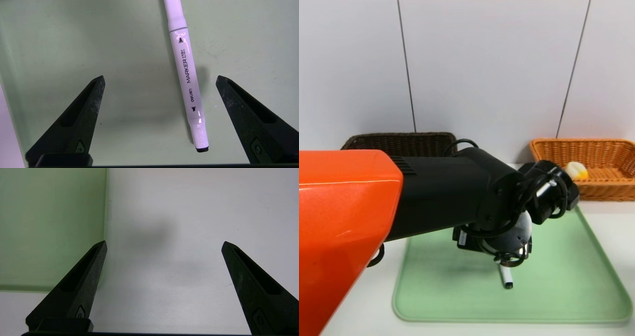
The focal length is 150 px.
Distance of the pale lilac marker at (187, 69) from the lens (m)?
0.131m

how far apart the green tray at (93, 47) and the pale lilac marker at (187, 69)
[m]
0.095m

What's the z-distance of the spot at pixel (29, 69) from the camera (m)?
0.160m

How far away does the green tray at (93, 47) sit from the point where this was shot (m)?
0.151m

How far into the scene is the spot at pixel (98, 10), counting from the camera (m)?
0.145m

Range to the spot at pixel (250, 82) (m)?
0.144m

How far back from the lens is the spot at pixel (292, 86) (m)?
0.141m

